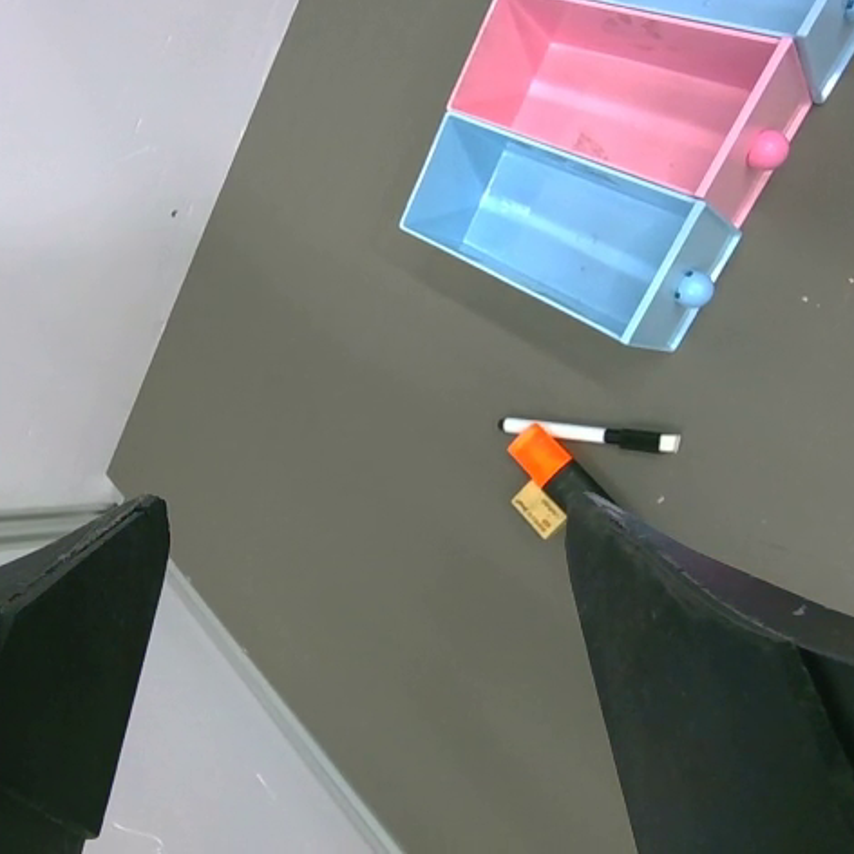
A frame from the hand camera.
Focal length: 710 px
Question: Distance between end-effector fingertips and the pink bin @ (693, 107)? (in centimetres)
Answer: 37.1cm

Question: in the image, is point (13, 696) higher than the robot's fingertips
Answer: no

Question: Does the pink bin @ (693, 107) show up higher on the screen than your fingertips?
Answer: yes

